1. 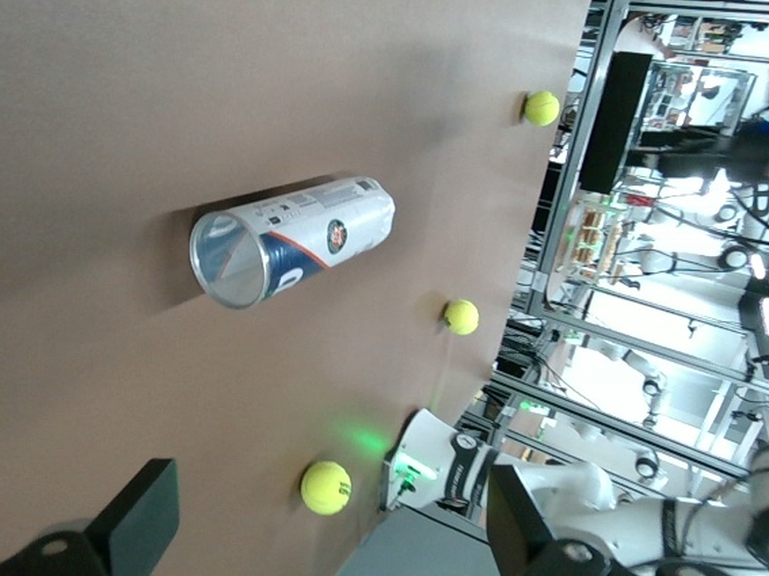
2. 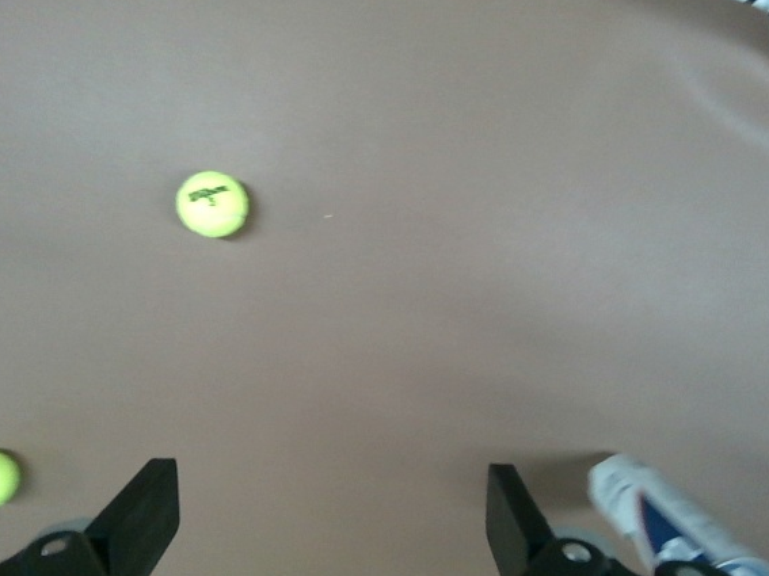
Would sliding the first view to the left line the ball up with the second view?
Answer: Yes
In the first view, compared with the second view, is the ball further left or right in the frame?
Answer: Right
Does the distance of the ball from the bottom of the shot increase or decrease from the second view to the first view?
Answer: Decrease
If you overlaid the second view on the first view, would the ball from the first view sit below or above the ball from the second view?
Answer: Below
